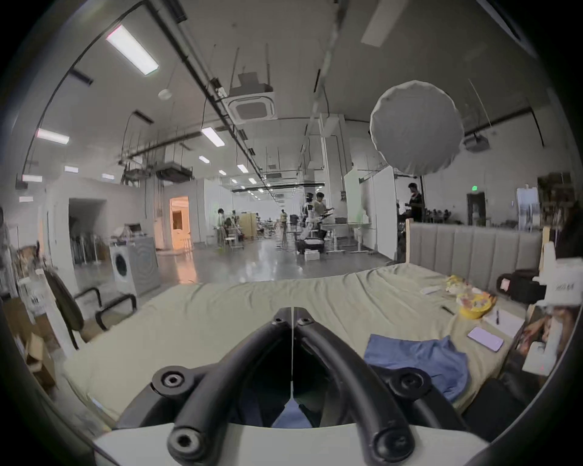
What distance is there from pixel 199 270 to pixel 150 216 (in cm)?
478.0

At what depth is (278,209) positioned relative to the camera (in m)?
7.454

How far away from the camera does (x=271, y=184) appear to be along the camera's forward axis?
306.30 inches

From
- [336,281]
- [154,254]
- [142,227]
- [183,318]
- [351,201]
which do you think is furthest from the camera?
[142,227]

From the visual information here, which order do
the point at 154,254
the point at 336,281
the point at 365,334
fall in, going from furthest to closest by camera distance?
the point at 154,254, the point at 336,281, the point at 365,334

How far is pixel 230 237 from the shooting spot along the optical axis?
5676 mm

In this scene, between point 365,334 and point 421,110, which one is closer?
point 365,334

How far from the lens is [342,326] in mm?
619

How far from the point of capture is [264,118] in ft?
10.758

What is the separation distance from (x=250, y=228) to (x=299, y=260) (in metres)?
3.824

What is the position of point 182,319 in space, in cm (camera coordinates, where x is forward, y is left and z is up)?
(67.0, 53.6, -42.1)

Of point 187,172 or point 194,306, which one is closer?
point 194,306

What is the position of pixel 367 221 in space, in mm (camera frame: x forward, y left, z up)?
(3884, -1820, 284)

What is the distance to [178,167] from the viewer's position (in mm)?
5524

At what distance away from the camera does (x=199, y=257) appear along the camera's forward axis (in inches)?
184.23

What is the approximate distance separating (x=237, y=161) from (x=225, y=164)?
0.624 m

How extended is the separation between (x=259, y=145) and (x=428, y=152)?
7979mm

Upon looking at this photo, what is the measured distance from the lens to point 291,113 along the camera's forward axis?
18.463 ft

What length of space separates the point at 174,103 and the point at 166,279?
17.846 ft

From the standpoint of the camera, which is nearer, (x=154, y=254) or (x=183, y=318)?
(x=183, y=318)

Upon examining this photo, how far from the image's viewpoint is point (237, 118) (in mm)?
3135

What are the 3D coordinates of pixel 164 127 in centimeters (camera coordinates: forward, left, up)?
(467.1, 497.4, 415.8)

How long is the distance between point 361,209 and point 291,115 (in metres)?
4.744
